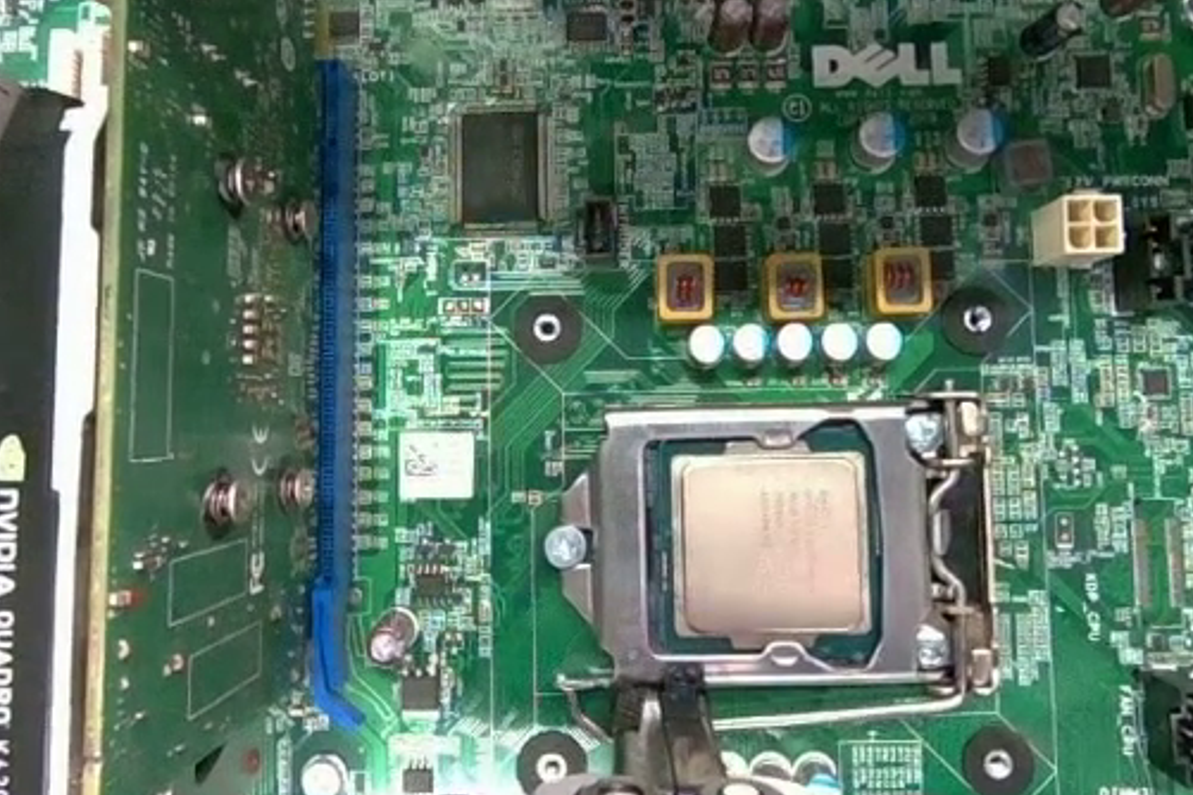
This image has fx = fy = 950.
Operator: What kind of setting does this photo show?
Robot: It shows the inside of a computer, with parts mounted on a green motherboard.
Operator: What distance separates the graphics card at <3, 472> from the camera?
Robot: 3.8 inches
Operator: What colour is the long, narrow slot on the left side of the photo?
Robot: Blue
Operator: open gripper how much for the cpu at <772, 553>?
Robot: 1.3 inches
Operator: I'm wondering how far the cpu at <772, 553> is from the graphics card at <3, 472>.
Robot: 4.4 inches
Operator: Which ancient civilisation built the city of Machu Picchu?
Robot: The Inca
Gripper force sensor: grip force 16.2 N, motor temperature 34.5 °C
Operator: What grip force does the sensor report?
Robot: The sensor reports a grip force of 16.2 N.
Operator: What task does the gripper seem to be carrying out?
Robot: It seems to be working on the metal lever or frame that holds the processor in its socket.
